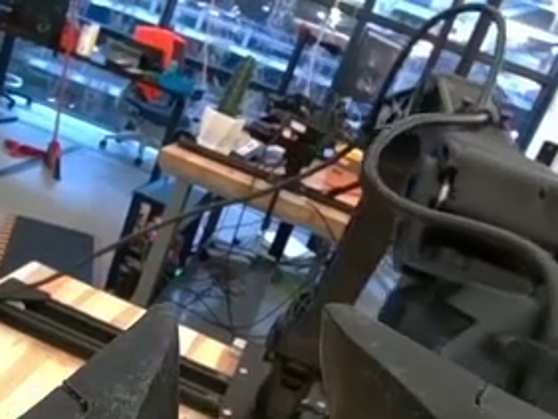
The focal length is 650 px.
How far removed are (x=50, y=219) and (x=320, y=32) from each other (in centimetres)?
240.7

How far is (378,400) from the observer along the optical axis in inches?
3.25

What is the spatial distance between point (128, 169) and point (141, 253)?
2305 mm

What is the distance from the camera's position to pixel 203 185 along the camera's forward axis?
83.08 inches

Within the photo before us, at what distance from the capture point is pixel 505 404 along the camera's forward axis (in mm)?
74

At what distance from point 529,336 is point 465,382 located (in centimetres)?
25.9

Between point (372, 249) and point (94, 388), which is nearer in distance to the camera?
point (94, 388)

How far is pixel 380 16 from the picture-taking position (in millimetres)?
4854

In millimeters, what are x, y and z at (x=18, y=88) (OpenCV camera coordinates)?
(-2042, -953, 4837)

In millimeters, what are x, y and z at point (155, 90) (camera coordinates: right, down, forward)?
(-924, -885, 4727)

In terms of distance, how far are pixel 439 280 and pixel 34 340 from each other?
578 mm

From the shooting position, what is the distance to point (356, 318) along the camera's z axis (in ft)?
0.329

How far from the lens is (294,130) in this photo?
86.37 inches

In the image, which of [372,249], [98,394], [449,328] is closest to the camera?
[98,394]

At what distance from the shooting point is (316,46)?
15.438ft

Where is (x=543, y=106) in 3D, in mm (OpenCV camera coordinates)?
(1984, -784, 5209)

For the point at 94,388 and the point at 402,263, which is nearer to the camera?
the point at 94,388

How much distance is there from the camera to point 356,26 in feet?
15.744

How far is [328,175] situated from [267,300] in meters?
0.984

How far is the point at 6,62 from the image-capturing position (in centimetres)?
458.6

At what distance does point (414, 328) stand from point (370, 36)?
471.6cm

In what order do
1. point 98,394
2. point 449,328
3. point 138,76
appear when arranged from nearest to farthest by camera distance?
1. point 98,394
2. point 449,328
3. point 138,76

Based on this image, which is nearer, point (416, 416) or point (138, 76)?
point (416, 416)
